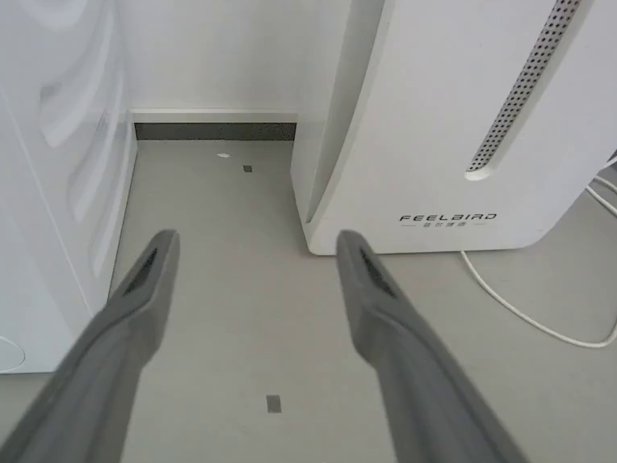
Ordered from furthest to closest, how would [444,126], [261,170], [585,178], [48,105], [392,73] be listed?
1. [261,170]
2. [585,178]
3. [444,126]
4. [392,73]
5. [48,105]

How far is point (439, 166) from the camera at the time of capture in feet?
1.705

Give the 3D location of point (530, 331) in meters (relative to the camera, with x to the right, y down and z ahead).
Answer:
(0.313, 0.142, 0.618)

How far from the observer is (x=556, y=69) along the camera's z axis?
1.446 feet

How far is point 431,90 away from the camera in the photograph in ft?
1.410

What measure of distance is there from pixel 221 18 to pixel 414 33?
431 millimetres

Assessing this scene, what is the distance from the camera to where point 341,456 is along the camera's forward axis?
45.0cm

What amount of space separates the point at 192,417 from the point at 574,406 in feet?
1.551

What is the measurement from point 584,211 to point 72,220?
900 mm

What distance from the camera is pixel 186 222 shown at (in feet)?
2.188

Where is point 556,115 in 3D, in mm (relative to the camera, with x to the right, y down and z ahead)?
(282, -134, 490)

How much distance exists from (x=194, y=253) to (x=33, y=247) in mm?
338

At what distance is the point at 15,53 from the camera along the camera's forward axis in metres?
0.261

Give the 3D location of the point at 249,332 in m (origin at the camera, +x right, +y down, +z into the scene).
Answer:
(-0.081, 0.137, 0.540)

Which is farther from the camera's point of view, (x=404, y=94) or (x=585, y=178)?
(x=585, y=178)

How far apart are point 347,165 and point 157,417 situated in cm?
37.0

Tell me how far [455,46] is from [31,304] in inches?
18.16

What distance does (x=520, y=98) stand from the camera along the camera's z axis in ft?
1.542

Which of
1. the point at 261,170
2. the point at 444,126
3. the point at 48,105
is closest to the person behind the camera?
the point at 48,105

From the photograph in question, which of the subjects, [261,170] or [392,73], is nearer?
[392,73]

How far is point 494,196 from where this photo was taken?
588mm

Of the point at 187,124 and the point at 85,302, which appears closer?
the point at 85,302

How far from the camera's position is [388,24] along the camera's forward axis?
373 mm
